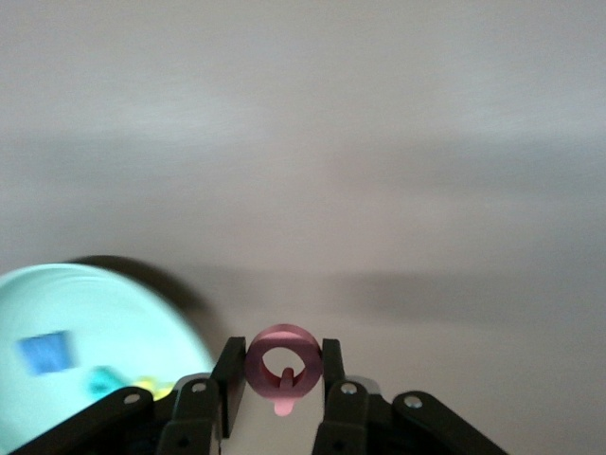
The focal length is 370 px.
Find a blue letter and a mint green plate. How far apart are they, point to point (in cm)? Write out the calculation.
Blue letter: at (44, 353), depth: about 27.7 cm
Mint green plate: at (86, 313), depth: about 27.1 cm
Difference in the image plane: about 4.8 cm
Depth difference = 27.7 - 27.1 = 0.6 cm
Distance = sqrt(difference in the image plane^2 + depth difference^2) = sqrt(4.8^2 + 0.6^2) = 4.8 cm
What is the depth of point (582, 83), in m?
0.210
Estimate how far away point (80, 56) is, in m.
0.234
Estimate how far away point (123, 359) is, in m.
0.277
